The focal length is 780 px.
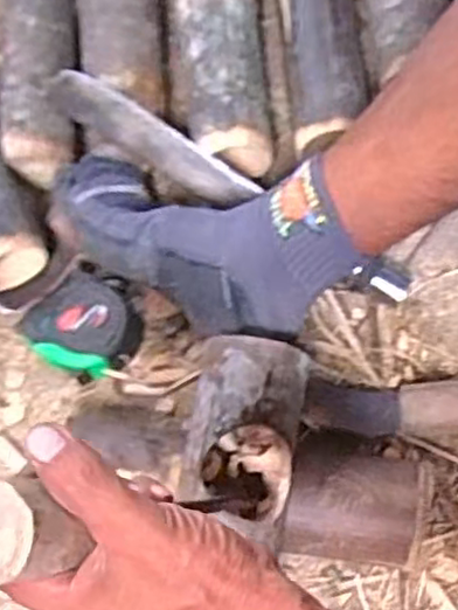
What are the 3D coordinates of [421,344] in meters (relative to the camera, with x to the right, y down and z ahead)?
(0.159, 0.034, 0.637)

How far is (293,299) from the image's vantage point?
0.554 m

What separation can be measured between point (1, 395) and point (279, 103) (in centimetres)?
34.5

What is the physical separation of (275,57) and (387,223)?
0.928 ft

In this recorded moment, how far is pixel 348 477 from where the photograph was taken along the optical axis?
21.49 inches

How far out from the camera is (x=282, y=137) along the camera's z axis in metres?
0.710

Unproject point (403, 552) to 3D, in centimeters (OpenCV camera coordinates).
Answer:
(12.6, 17.8, 53.6)

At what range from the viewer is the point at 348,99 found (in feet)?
2.131

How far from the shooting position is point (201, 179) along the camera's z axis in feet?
2.174

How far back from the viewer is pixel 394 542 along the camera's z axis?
53.4cm

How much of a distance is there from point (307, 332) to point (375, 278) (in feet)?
0.226

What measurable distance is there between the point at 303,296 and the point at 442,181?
12.1 cm

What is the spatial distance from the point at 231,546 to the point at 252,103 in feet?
1.381

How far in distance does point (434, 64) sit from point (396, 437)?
0.889 ft

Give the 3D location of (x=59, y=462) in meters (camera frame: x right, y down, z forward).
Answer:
(-0.068, 0.064, 0.314)

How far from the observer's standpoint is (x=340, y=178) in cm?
51.7

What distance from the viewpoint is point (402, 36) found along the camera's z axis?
65.6 centimetres

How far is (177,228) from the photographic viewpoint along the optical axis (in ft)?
1.949
